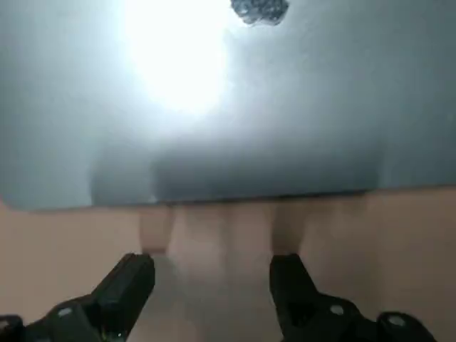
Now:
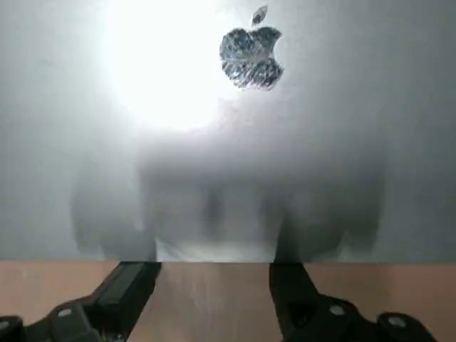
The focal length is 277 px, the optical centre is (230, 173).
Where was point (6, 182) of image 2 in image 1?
out of view
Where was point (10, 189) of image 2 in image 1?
out of view
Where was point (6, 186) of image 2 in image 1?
out of view
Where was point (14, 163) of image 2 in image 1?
out of view
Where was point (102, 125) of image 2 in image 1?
out of view
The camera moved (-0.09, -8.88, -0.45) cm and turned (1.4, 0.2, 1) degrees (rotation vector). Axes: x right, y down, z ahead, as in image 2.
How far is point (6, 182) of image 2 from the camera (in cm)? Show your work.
Match in image 1: out of view, so can't triangulate
Depth ~ 12.2 cm
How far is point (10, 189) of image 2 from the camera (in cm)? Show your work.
Match in image 1: out of view, so can't triangulate
Depth ~ 12.3 cm
